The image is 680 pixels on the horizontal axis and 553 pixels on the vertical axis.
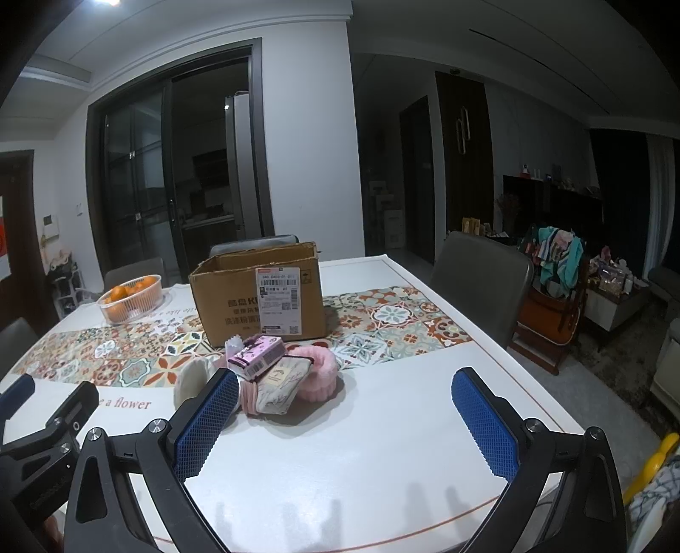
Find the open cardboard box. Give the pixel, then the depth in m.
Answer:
(259, 297), 0.424 m

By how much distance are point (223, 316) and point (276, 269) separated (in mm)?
134

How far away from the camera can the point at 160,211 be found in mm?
1504

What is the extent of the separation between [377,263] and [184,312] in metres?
0.611

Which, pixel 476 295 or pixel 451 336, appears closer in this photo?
pixel 451 336

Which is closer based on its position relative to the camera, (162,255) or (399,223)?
(162,255)

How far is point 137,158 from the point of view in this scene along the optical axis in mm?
1299

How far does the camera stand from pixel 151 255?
5.284ft

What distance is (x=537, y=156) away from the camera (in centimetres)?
233.3

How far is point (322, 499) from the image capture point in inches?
7.82

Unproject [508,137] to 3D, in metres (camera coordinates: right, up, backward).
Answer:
(1.937, 1.837, -2.229)

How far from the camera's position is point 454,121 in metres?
2.130

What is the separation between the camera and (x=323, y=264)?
885 millimetres

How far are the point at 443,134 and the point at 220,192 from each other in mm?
3061

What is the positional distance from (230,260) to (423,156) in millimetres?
3007

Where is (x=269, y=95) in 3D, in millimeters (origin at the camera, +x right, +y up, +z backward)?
(-473, 1253, -1266)

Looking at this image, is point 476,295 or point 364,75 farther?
point 364,75

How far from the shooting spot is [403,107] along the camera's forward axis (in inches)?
112.37
